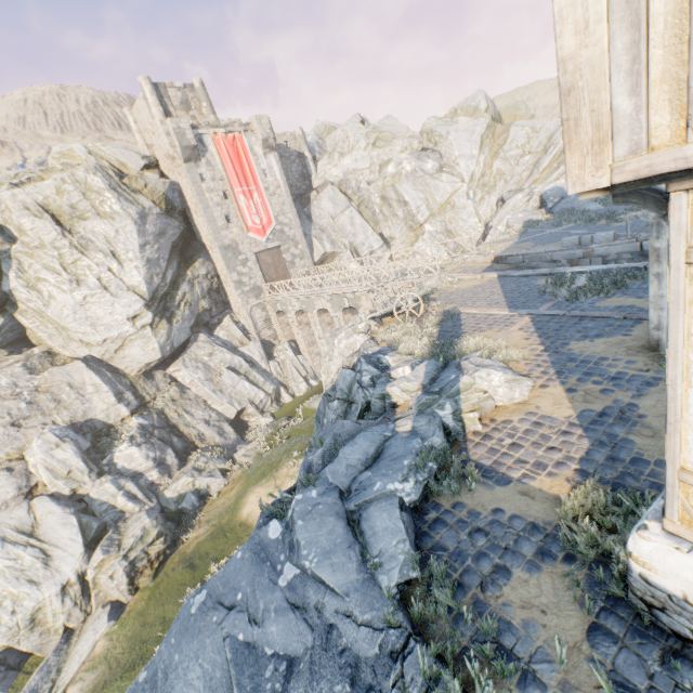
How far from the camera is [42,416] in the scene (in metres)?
21.1

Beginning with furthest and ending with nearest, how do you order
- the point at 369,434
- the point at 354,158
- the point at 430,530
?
the point at 354,158 → the point at 369,434 → the point at 430,530

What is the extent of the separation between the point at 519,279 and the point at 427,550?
12.8 m

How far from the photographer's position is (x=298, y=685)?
336cm

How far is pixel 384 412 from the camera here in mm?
8531

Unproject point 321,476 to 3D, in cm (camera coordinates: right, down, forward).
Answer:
(-46, 237, 629)

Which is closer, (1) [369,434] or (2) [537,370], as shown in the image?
(1) [369,434]

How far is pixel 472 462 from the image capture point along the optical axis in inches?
225

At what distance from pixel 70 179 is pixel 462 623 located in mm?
31860

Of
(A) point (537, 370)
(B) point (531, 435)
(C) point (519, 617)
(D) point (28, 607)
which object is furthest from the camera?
(D) point (28, 607)

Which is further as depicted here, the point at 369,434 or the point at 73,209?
the point at 73,209

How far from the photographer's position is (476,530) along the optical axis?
185 inches

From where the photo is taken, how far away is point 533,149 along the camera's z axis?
106ft

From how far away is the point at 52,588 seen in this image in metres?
15.6

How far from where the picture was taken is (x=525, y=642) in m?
3.45

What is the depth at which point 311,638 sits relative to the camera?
3822mm

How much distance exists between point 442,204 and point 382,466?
3507cm

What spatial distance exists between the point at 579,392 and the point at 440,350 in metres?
3.30

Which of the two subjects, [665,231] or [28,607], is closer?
[665,231]

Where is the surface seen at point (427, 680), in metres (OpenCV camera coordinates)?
(0.74, 3.04, 3.16)

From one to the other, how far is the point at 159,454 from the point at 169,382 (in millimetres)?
5913

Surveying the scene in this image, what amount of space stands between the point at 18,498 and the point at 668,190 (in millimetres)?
26810

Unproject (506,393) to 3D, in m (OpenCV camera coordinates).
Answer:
(3.24, 0.95, 7.02)
